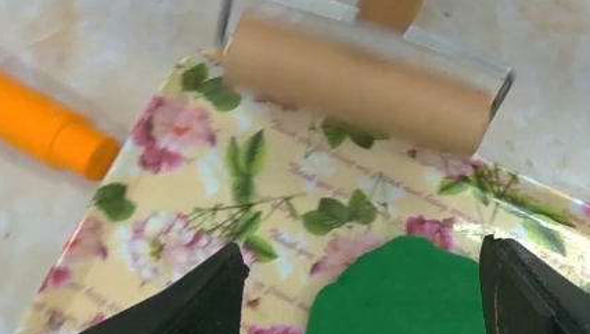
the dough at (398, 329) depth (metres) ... 0.276
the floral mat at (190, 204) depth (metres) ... 0.316
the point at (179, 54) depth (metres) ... 0.348
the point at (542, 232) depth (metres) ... 0.280
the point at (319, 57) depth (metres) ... 0.230
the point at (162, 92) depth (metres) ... 0.333
